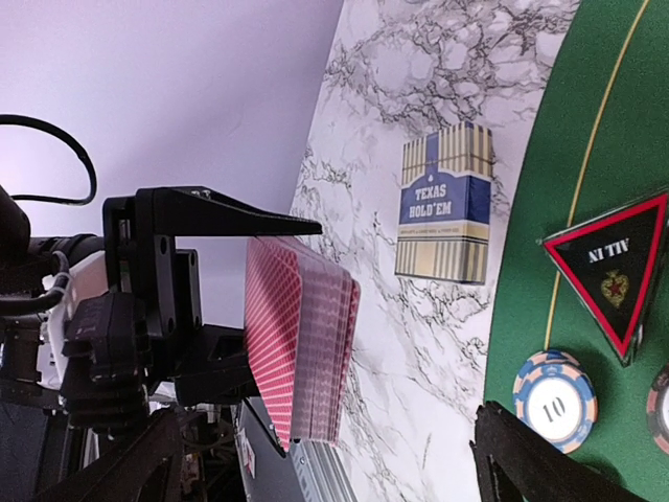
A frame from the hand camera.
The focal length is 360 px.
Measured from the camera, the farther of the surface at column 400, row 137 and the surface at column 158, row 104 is the surface at column 158, row 104.
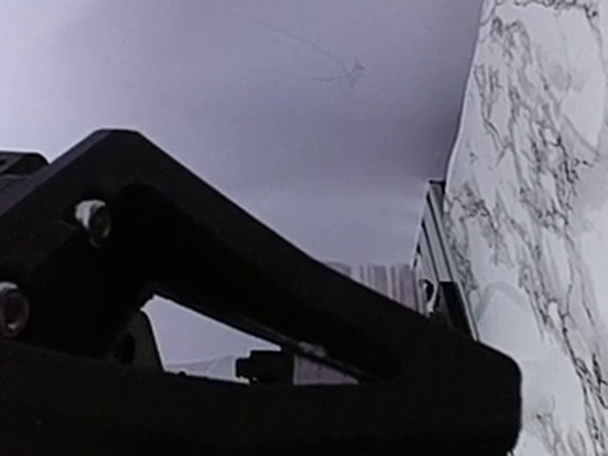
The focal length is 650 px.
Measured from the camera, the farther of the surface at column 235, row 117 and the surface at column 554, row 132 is the surface at column 235, row 117.
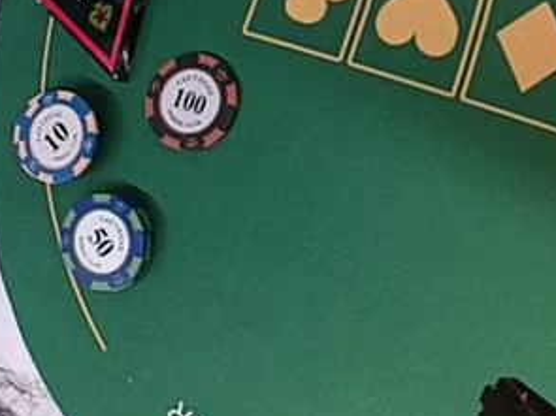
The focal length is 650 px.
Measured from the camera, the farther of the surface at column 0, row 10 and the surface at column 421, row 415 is the surface at column 0, row 10.
